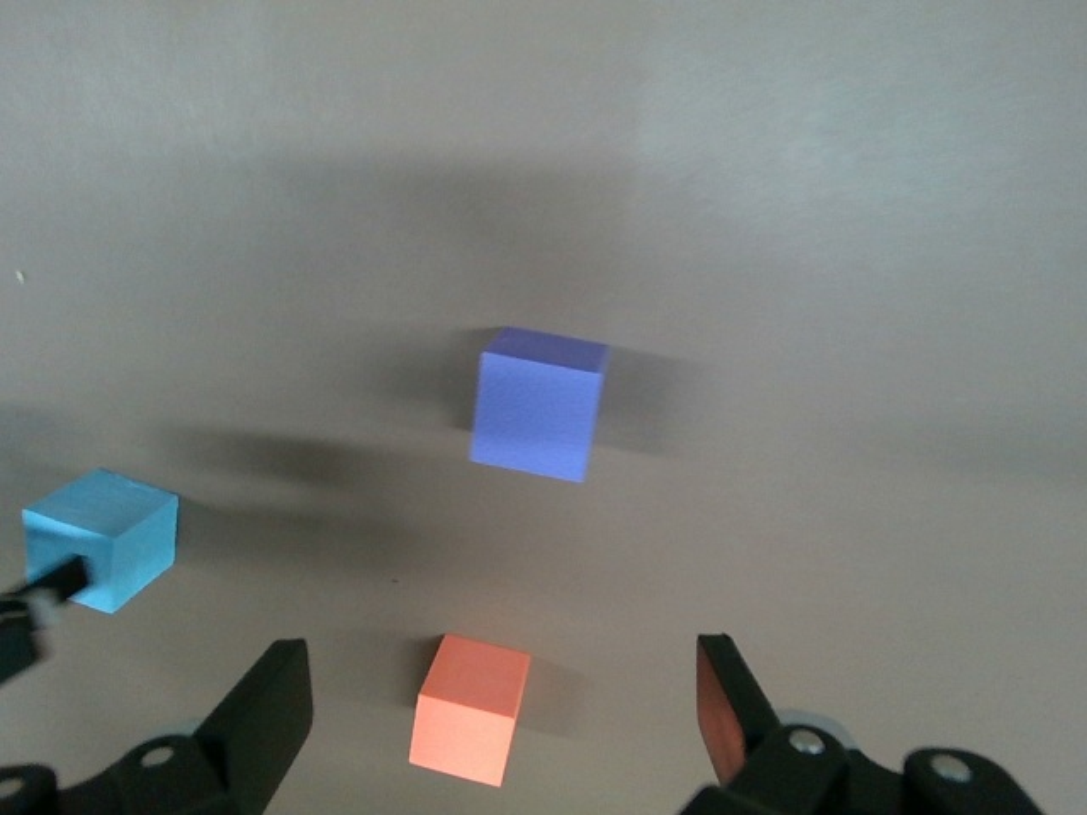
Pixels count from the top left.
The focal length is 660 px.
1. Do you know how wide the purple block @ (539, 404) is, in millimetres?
Close to 61 millimetres.
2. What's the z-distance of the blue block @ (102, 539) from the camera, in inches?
15.4 inches from the camera.
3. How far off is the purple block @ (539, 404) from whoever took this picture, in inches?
I'd say 12.8 inches.
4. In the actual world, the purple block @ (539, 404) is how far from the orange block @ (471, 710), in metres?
Close to 0.209 metres.
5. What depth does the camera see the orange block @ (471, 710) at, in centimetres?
The depth is 40.5 centimetres.
